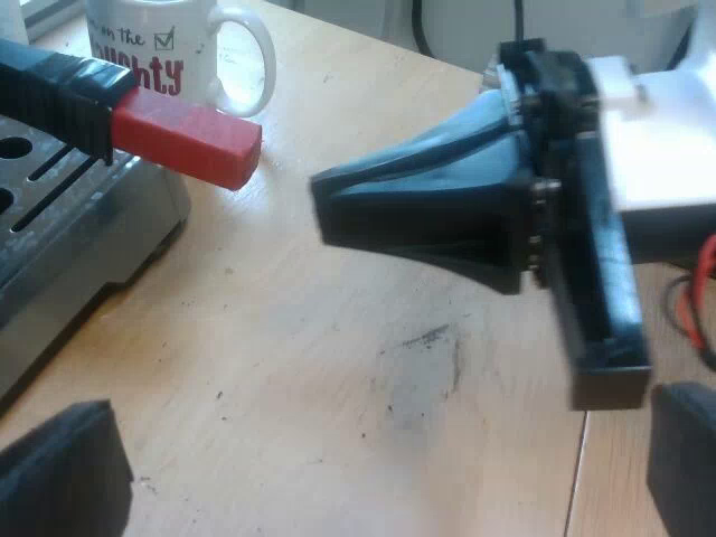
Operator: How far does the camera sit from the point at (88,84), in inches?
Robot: 8.8
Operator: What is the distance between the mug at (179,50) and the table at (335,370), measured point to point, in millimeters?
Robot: 227
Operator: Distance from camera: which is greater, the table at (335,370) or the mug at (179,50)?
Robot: mug
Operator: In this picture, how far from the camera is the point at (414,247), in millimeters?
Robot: 230
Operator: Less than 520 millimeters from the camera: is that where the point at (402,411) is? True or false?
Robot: true
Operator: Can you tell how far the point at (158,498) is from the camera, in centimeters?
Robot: 29.4
